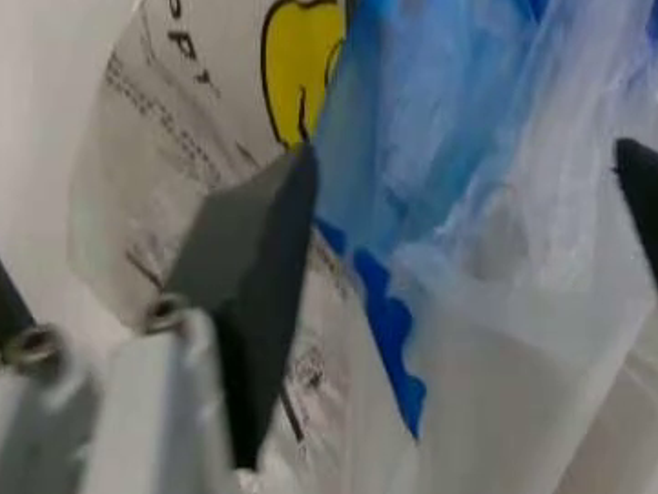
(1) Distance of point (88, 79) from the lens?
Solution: Looks like 468 mm.
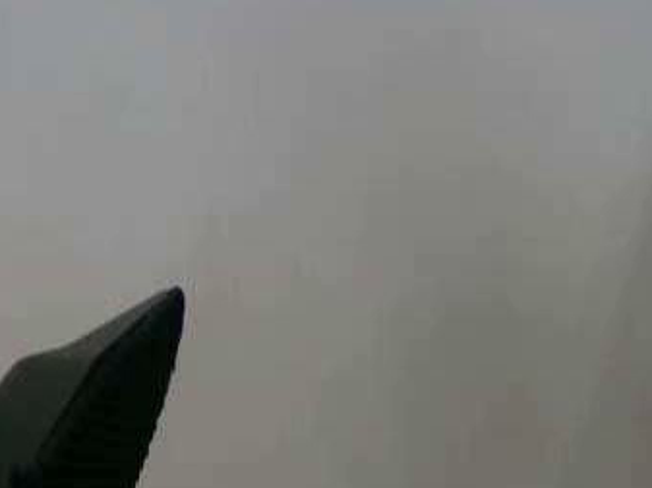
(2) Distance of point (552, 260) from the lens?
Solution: Looks like 418 mm.
